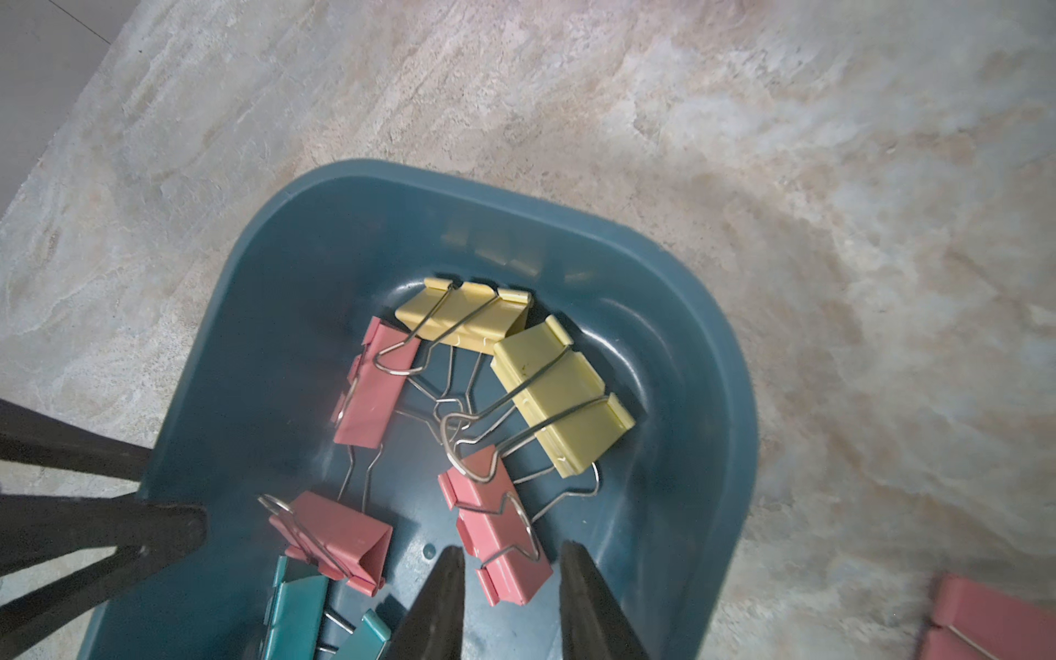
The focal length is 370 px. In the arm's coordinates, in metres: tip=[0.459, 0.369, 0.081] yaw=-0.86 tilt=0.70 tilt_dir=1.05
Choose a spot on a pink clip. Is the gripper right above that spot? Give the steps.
Pink clip: at (497, 543)
Going straight down, the gripper lands at: (550, 515)
Offset right in the picture ≈ -0.016 m
Offset up in the picture ≈ -0.006 m
Picture right, in the arm's axes = (cos(yaw), sin(yaw)) = (cos(-0.86), sin(-0.86)) = (0.652, -0.758)
Picture up, in the arm's axes = (-sin(yaw), cos(yaw)) = (0.758, 0.652)
Move = offset right * picture right + offset up * picture up = -0.016 * (0.652, -0.758) + (-0.006) * (0.758, 0.652) = (-0.015, 0.008) m
Target = tip + move = (0.459, 0.369) + (-0.015, 0.008) = (0.444, 0.377) m
Distance to move = sqrt((-0.015)^2 + 0.008^2) = 0.017 m
Lined up (within 0.02 m)? 0.017 < 0.02, so yes
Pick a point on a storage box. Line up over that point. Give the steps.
Storage box: at (273, 343)
Going straight down, the gripper lands at: (550, 515)
Offset right in the picture ≈ -0.098 m
Offset up in the picture ≈ 0.061 m
Picture right, in the arm's axes = (cos(yaw), sin(yaw)) = (cos(-0.86), sin(-0.86)) = (0.652, -0.758)
Picture up, in the arm's axes = (-sin(yaw), cos(yaw)) = (0.758, 0.652)
Move = offset right * picture right + offset up * picture up = -0.098 * (0.652, -0.758) + 0.061 * (0.758, 0.652) = (-0.018, 0.114) m
Target = tip + move = (0.459, 0.369) + (-0.018, 0.114) = (0.441, 0.483) m
Distance to move = sqrt((-0.018)^2 + 0.114^2) = 0.115 m
Lined up already (within 0.02 m)? 0.115 >= 0.02, so no
